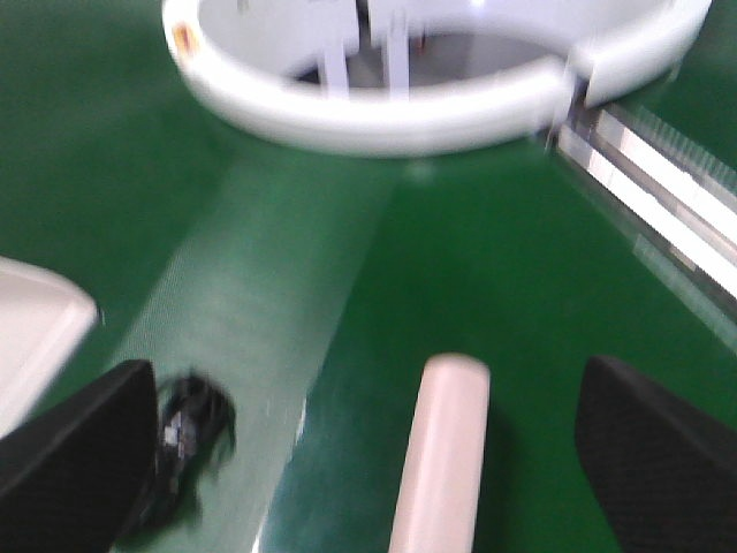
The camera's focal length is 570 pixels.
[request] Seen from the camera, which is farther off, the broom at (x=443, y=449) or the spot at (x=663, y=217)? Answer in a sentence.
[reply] Between the spot at (x=663, y=217) and the broom at (x=443, y=449), the one that lies farther from the camera is the spot at (x=663, y=217).
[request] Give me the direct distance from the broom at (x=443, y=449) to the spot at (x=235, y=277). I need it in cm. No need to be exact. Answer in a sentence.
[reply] A straight line from the broom at (x=443, y=449) to the spot at (x=235, y=277) would be 22 cm long.
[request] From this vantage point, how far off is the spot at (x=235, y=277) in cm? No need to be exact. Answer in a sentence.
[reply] The spot at (x=235, y=277) lies at roughly 45 cm from the camera.
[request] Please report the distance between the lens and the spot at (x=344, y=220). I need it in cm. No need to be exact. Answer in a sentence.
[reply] Looking through the camera, the spot at (x=344, y=220) is about 48 cm away.
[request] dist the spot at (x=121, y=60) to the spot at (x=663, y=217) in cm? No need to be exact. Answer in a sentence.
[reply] The spot at (x=663, y=217) lies at a distance from the spot at (x=121, y=60) of about 59 cm.
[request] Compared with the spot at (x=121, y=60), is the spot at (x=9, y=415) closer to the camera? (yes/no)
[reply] Yes.
